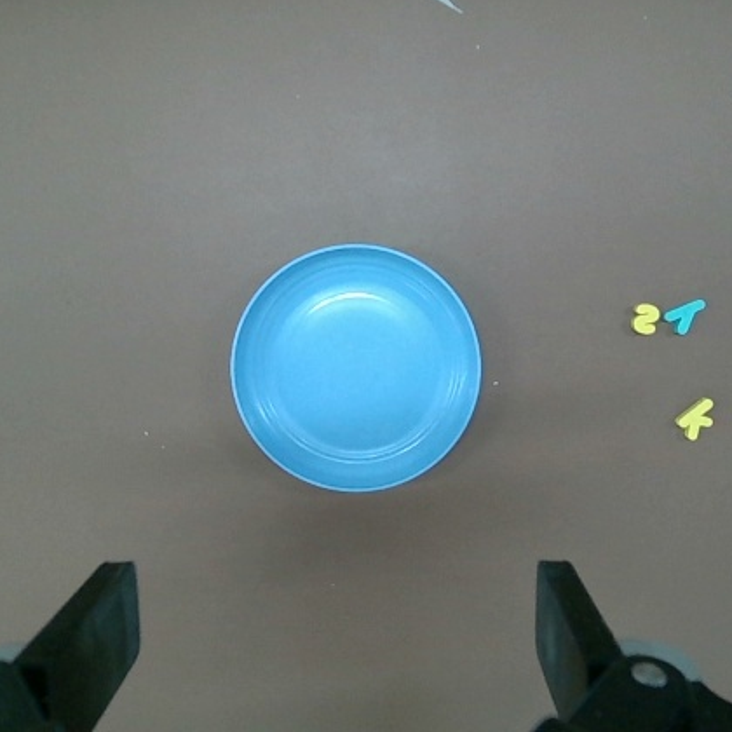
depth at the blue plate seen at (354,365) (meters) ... 0.55
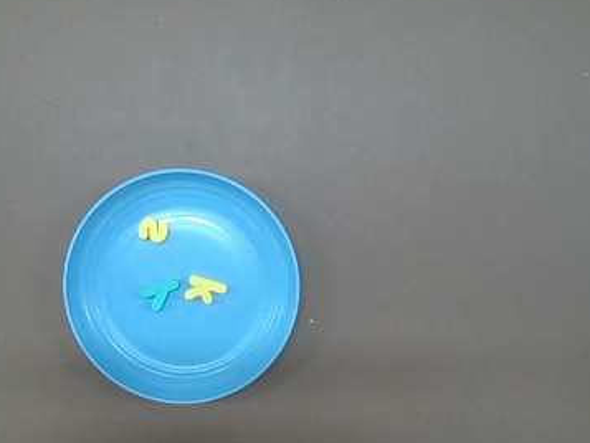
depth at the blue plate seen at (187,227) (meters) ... 0.55
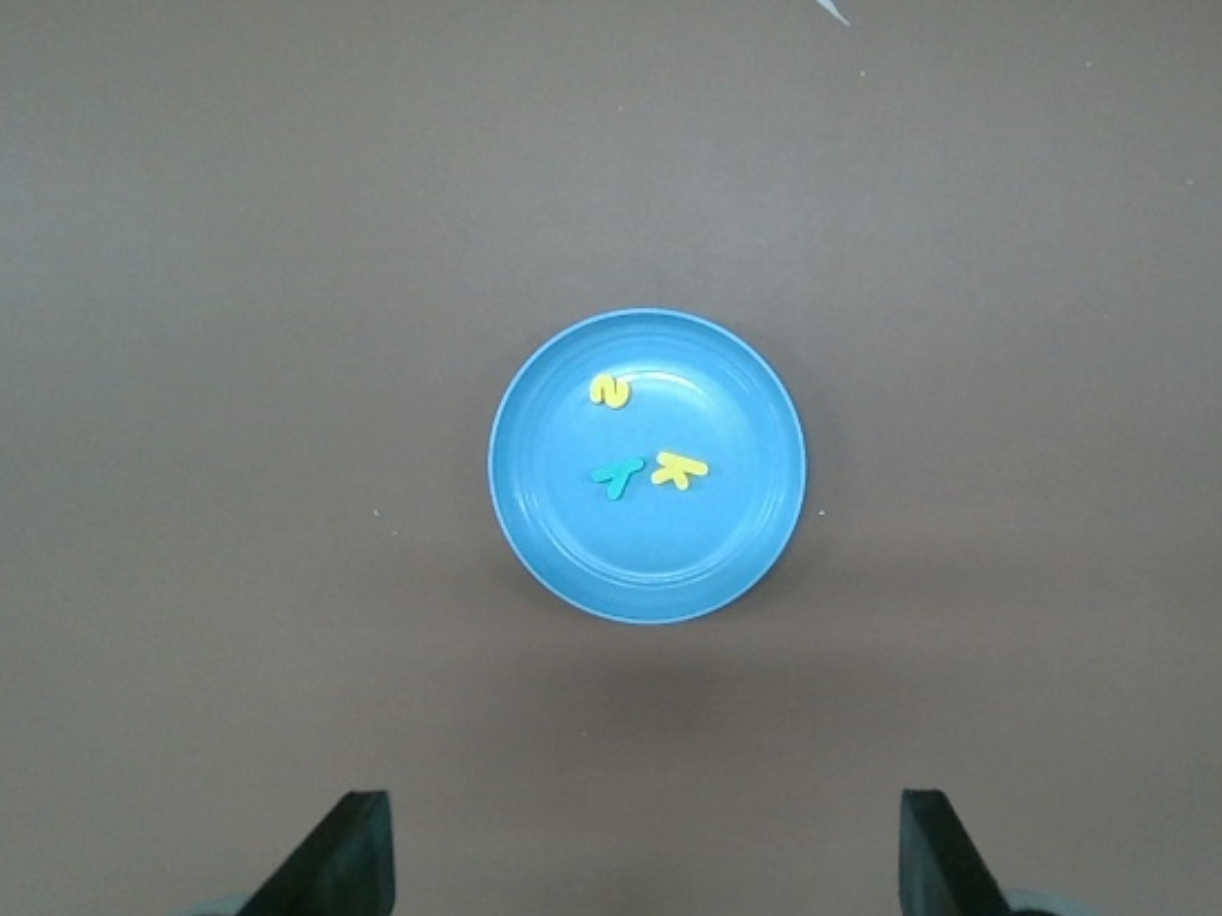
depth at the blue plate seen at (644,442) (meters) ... 0.55
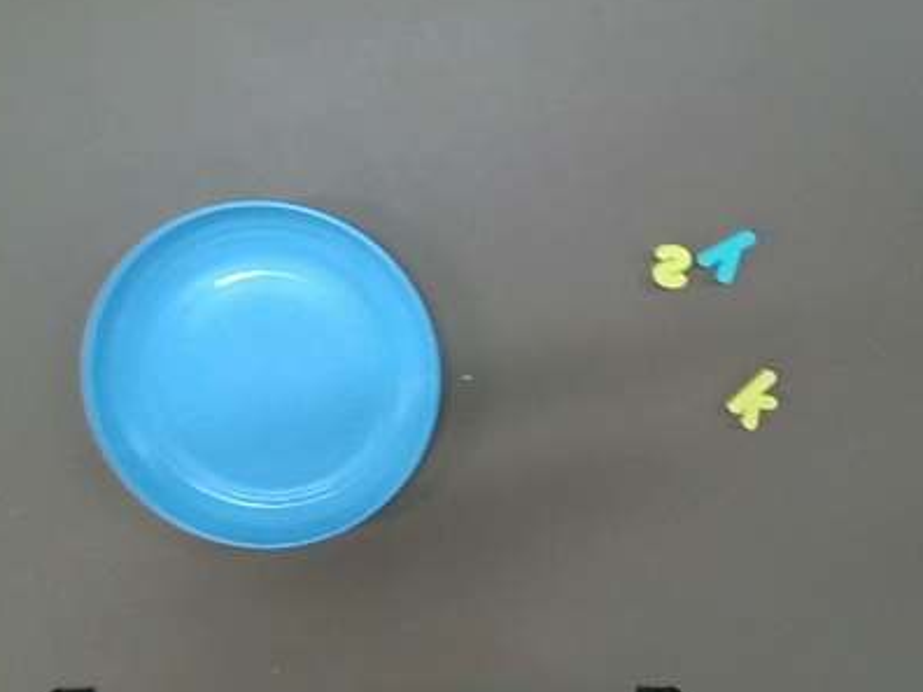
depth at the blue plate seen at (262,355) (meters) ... 0.52
